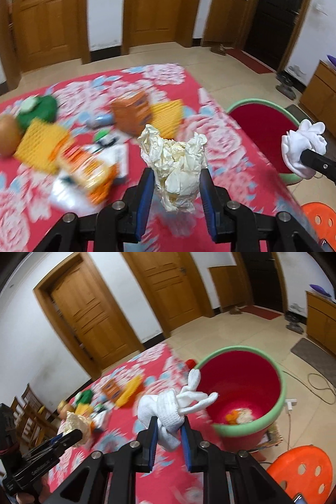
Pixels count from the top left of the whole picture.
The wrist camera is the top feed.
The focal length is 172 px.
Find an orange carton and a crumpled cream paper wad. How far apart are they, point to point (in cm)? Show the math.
Orange carton: at (132, 115), depth ≈ 22.5 cm
Crumpled cream paper wad: at (174, 160), depth ≈ 12.4 cm
Difference in the image plane ≈ 7.3 cm
Depth difference = 22.5 - 12.4 = 10.1 cm
Distance = √(difference in the image plane² + depth difference²) = √(7.3² + 10.1²) = 12.5 cm
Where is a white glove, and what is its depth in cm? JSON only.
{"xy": [303, 148], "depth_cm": 15.9}
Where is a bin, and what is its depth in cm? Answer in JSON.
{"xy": [261, 103], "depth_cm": 42.4}
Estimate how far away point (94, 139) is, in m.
0.21
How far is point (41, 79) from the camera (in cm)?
124.6
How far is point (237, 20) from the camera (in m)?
2.18
